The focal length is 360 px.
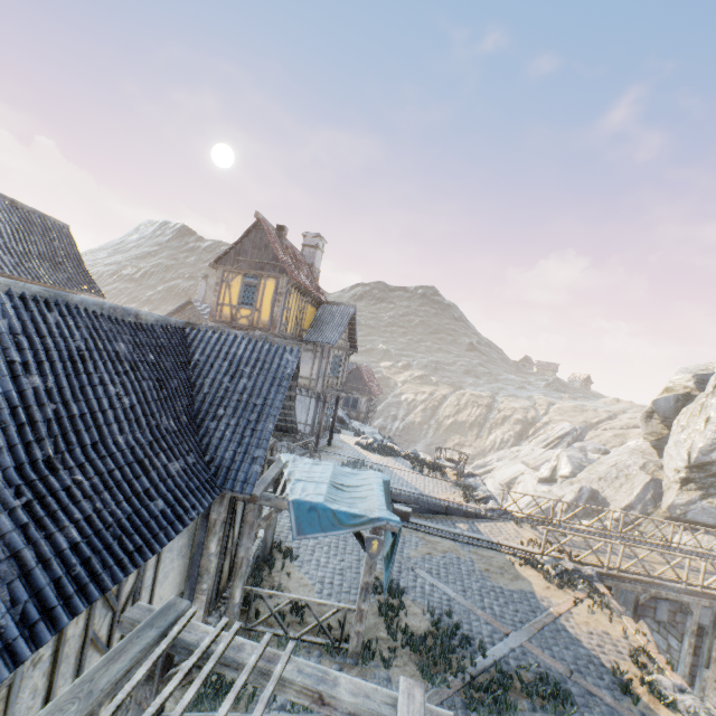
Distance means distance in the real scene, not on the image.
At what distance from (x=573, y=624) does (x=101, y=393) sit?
43.6ft

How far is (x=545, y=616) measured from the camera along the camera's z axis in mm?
10352

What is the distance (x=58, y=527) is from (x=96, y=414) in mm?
1773

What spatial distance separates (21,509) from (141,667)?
1901mm

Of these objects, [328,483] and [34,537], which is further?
[328,483]

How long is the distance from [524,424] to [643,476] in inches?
1244

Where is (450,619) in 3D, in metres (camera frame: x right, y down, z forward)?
(2.46, 6.97, 9.55)

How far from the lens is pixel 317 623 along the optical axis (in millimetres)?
7797

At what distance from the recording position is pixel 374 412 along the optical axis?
42250 mm

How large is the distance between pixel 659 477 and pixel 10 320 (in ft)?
144

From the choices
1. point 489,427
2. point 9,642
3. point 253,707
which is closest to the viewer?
point 9,642

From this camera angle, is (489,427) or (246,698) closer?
(246,698)

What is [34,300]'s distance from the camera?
4.98 m

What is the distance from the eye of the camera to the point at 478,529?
16.5 m

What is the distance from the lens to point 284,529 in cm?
1257

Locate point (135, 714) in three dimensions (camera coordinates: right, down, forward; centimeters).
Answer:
(-242, 388, 390)

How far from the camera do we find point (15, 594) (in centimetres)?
301

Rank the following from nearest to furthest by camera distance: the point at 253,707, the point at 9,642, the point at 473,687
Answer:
the point at 9,642 → the point at 253,707 → the point at 473,687

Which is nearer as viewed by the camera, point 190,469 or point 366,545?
point 190,469

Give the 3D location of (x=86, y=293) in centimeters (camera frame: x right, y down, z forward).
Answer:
(-1181, -280, 1559)

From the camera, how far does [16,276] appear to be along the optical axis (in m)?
12.2

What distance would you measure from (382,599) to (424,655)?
1878 mm

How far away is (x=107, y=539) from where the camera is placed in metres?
4.07
